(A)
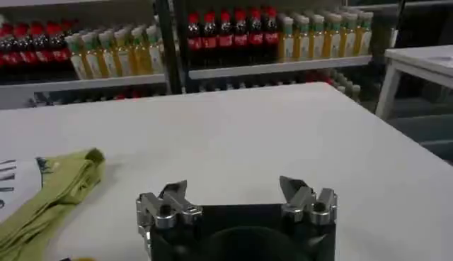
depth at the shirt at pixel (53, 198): 0.299 metres
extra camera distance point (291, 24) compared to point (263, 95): 0.446 metres
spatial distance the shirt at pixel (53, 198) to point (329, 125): 0.470 metres
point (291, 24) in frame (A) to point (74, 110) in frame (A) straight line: 0.938 metres
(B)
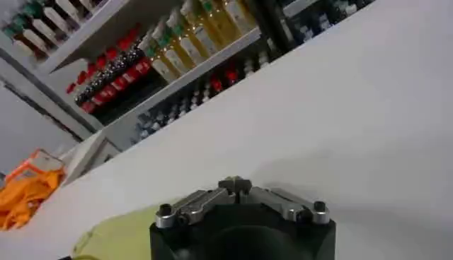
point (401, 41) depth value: 0.262 metres
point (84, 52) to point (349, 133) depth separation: 1.040 metres
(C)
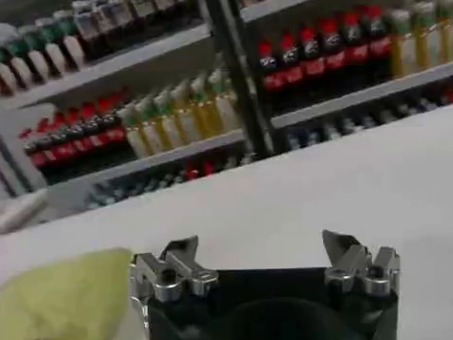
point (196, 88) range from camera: 1.141 metres
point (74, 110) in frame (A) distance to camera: 0.604 metres
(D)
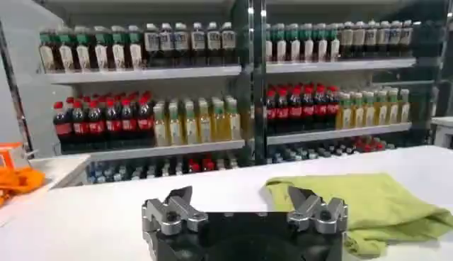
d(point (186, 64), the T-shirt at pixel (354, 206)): 0.965 metres
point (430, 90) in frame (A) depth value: 2.094 metres
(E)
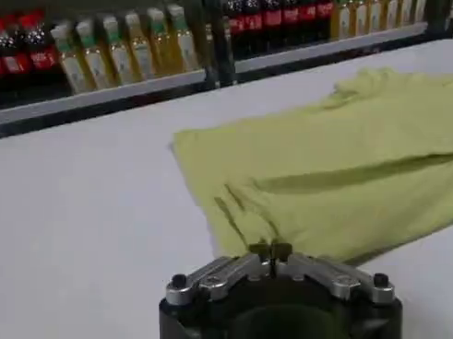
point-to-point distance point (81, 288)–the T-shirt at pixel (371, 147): 0.314 metres
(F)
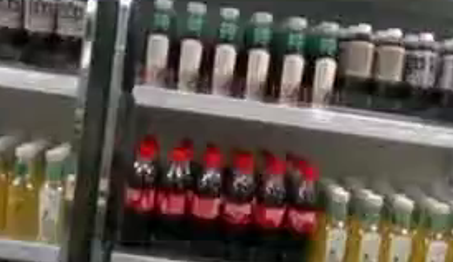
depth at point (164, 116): 1.454 metres
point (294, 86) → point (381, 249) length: 0.406 metres
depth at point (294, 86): 1.239 metres
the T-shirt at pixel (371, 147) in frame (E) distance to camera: 0.336 metres
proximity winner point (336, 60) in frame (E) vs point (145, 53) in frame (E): point (145, 53) in frame (E)
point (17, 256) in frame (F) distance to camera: 1.134 metres
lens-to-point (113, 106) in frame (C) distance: 1.250 metres
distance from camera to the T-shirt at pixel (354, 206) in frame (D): 0.412 metres
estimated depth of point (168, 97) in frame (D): 1.387 metres
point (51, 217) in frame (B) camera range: 0.520 metres
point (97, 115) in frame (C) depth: 1.246 metres
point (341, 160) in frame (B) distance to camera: 0.203 metres
